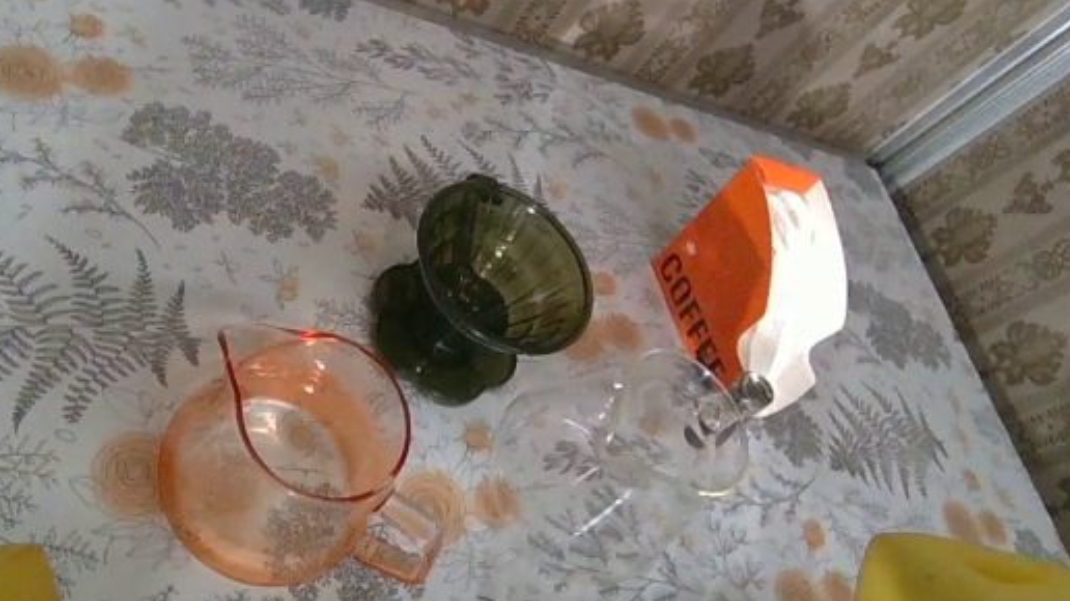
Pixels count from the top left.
- Tell me how far into the scene the orange pitcher sits, measured from the camera. Tell me briefly.
- Depth: 14.5 in.
- how far away is the orange-and-white packet from the camera in this shot
Tell me briefly.
- Depth: 20.2 in.
- What is the Euclidean distance between the orange-and-white packet at <753, 278> and the orange pitcher at <237, 488>? Tell me briefly.
- Approximately 13.4 in.
